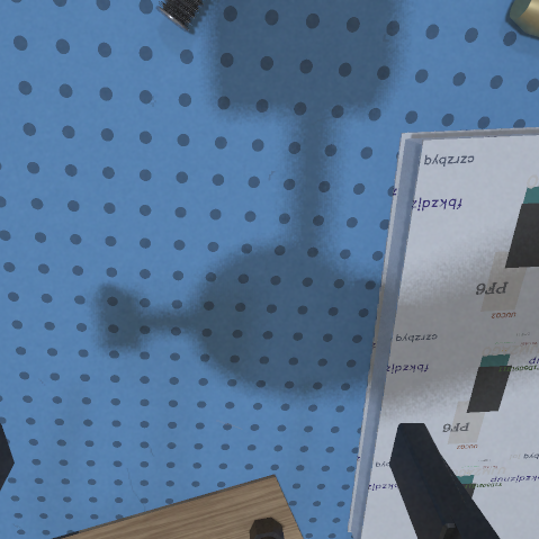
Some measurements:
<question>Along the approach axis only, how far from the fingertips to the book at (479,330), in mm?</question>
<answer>70 mm</answer>
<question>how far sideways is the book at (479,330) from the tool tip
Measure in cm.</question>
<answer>right: 10.7 cm</answer>
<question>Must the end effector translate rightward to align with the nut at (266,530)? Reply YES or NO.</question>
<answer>YES</answer>
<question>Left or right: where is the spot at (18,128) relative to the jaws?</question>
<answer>left</answer>
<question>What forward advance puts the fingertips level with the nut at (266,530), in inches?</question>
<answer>2.7 in</answer>
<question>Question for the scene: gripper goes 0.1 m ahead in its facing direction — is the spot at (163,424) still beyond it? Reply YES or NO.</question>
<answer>NO</answer>
